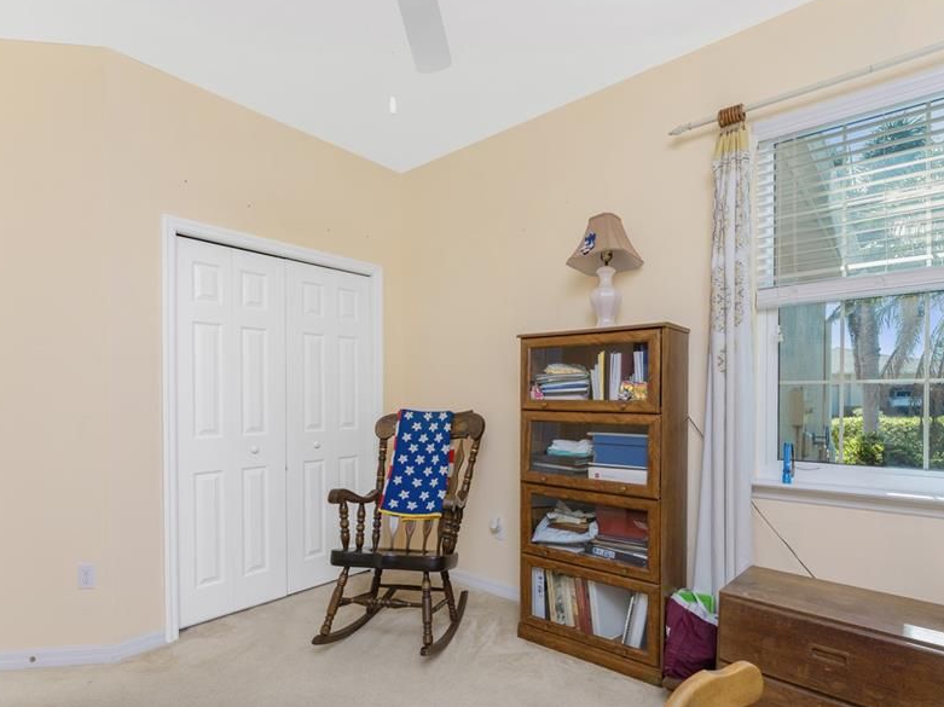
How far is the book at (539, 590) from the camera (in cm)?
257.8
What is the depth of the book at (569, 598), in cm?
249.2
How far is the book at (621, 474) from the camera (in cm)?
234.4
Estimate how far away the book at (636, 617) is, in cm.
227.5
